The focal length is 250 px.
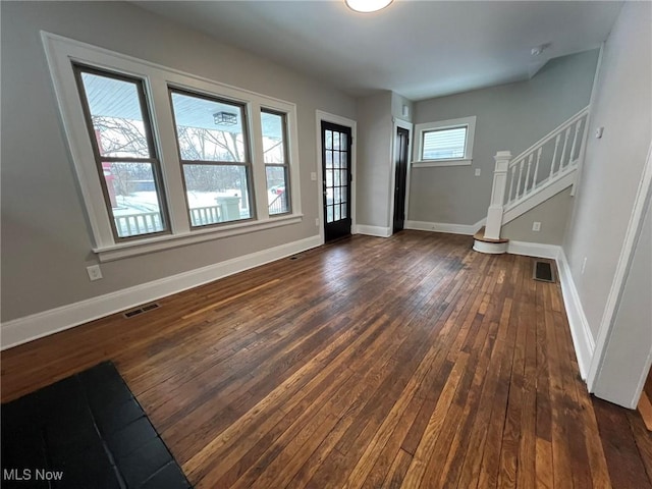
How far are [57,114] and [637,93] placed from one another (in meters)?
4.07

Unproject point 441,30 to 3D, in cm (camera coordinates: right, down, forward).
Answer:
(120, -222, 264)

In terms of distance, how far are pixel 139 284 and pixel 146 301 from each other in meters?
0.18

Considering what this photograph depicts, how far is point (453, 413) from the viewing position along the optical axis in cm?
133

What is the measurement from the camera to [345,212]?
17.2 ft

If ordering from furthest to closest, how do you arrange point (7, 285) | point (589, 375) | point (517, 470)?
point (7, 285) → point (589, 375) → point (517, 470)

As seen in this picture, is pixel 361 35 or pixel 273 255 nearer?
pixel 361 35

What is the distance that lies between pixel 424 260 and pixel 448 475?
113 inches

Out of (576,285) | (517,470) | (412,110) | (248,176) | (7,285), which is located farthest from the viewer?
(412,110)

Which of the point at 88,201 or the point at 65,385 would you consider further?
the point at 88,201

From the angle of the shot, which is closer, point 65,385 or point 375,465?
point 375,465

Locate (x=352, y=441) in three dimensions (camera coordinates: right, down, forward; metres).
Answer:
(0.13, 0.92, 1.19)

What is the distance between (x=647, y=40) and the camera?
161 cm

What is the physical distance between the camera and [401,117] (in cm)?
491

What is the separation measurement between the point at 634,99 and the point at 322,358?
2675 millimetres

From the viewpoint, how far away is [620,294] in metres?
1.27

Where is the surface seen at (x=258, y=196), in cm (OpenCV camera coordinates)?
(-91, -65, 343)

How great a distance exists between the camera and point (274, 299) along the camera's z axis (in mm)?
2607

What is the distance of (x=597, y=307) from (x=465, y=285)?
1214 millimetres

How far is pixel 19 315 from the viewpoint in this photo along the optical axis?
76.0 inches

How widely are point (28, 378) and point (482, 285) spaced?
12.6ft

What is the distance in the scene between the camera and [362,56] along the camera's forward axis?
3.19 meters

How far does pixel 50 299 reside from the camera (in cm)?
205
